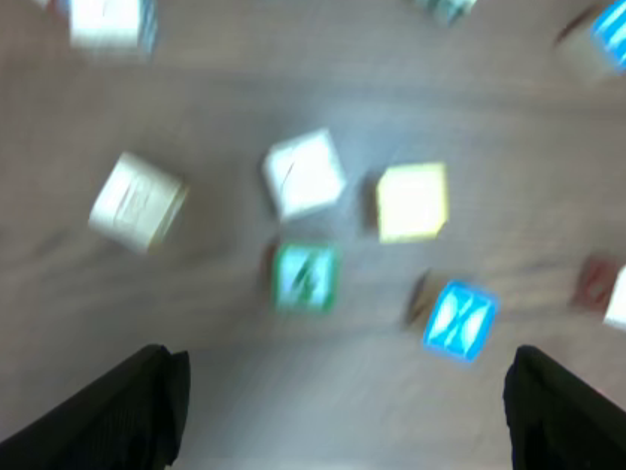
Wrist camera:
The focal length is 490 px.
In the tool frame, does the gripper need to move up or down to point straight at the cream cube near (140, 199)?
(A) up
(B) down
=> B
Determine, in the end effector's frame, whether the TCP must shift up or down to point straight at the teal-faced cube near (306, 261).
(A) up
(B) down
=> B
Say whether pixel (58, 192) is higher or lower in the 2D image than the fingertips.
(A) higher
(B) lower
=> A
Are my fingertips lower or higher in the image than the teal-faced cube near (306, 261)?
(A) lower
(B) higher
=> A
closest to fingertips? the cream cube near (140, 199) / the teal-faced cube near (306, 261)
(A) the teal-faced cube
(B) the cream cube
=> A
